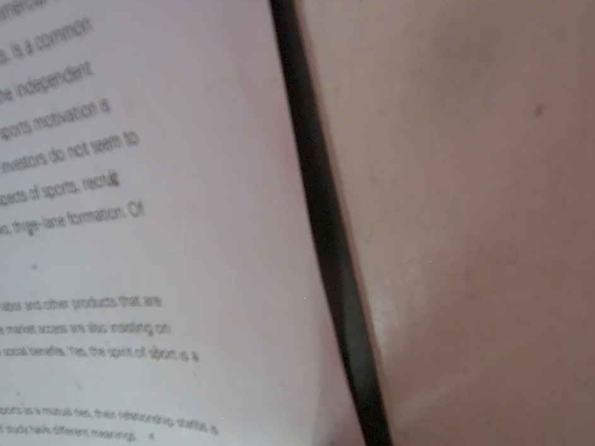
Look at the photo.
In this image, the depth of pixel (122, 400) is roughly 5 in.
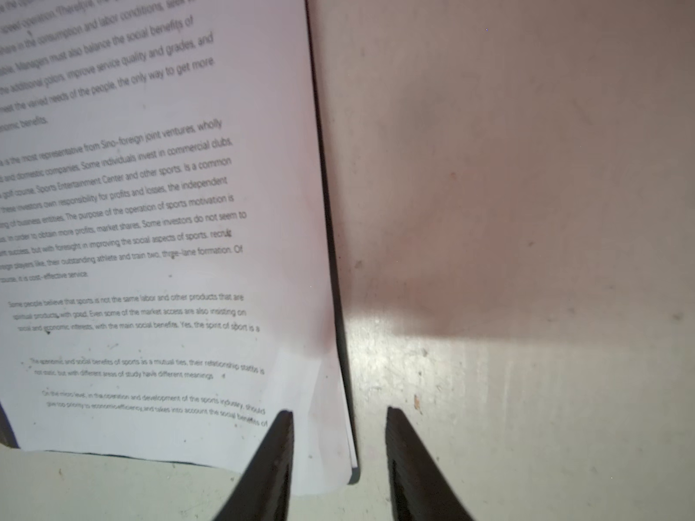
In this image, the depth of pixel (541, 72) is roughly 4 in.
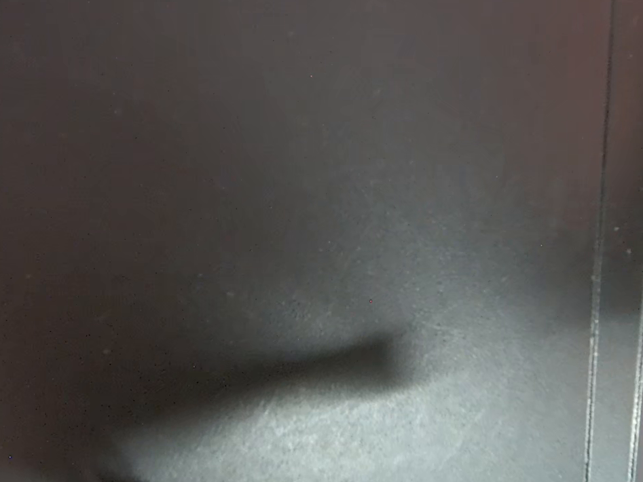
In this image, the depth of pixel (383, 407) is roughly 4 in.
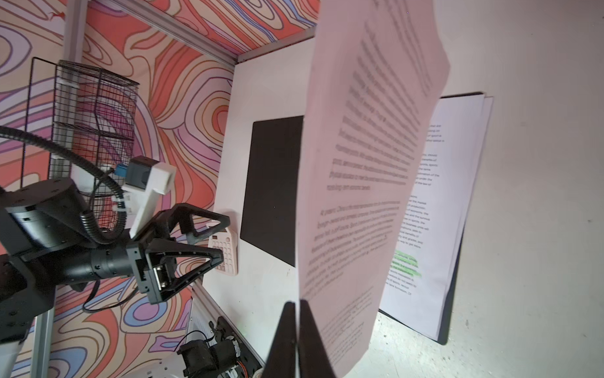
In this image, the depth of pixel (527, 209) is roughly 10 in.
